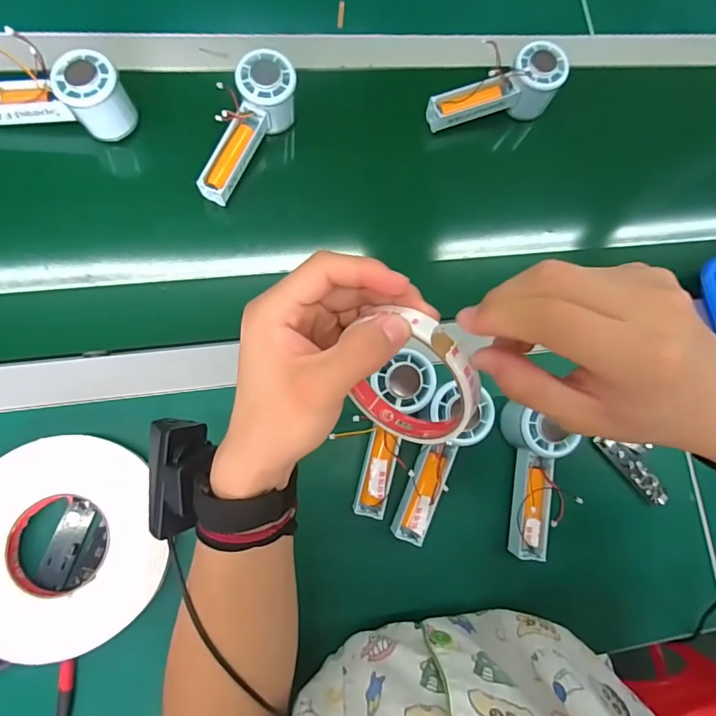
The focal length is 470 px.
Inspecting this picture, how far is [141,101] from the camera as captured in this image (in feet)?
1.622

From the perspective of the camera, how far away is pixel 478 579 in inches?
18.94

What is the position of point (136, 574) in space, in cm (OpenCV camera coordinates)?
(-18.2, 17.8, 38.7)

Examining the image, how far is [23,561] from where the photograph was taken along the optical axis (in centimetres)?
39.3

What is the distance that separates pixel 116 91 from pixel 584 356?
1.596 ft

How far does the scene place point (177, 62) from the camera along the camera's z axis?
493 mm

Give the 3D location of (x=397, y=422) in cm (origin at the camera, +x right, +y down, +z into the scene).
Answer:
(2.5, 4.0, 29.5)

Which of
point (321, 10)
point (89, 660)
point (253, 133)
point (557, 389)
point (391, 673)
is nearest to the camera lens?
point (557, 389)

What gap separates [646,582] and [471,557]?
177 millimetres

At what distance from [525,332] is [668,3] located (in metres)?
0.796

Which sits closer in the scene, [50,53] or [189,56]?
[50,53]

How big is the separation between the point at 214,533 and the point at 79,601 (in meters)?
0.202

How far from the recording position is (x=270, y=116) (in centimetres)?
47.8

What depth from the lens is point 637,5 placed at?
71.1 centimetres

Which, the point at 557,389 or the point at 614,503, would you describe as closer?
the point at 557,389

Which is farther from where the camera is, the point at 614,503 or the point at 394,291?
the point at 614,503

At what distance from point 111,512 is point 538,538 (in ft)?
1.239

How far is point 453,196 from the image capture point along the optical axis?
1.316 meters

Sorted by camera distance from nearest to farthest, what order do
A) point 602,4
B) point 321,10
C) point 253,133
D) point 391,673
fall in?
point 391,673
point 253,133
point 321,10
point 602,4

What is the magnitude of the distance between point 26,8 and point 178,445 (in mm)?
545

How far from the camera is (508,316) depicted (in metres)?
0.207

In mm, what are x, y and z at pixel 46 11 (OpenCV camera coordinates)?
(-340, -379, 513)

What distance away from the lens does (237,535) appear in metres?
0.273
